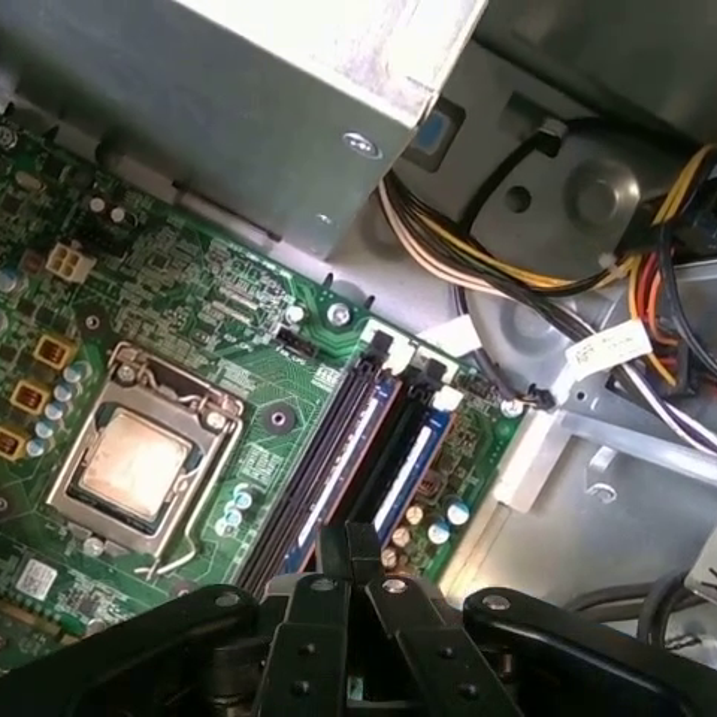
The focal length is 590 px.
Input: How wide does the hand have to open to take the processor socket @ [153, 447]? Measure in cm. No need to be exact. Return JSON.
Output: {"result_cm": 5}
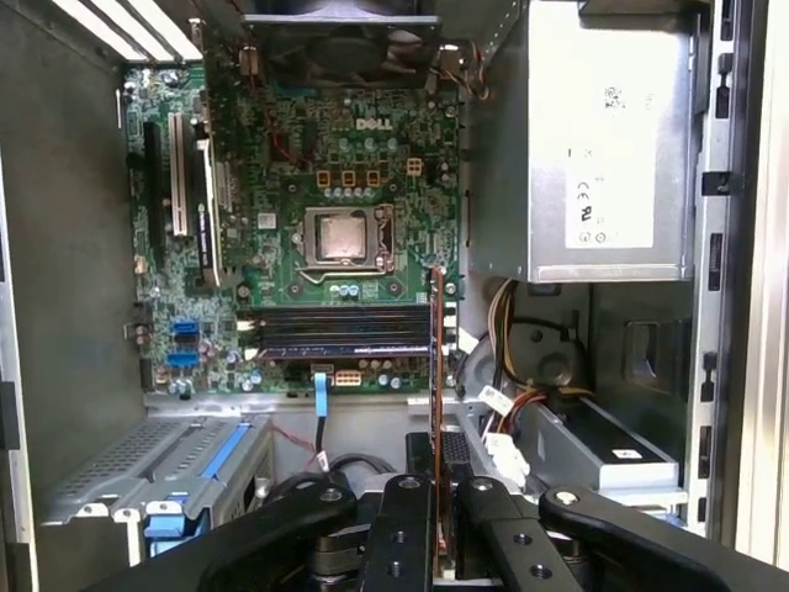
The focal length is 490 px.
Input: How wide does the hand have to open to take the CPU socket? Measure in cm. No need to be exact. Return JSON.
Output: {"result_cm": 5}
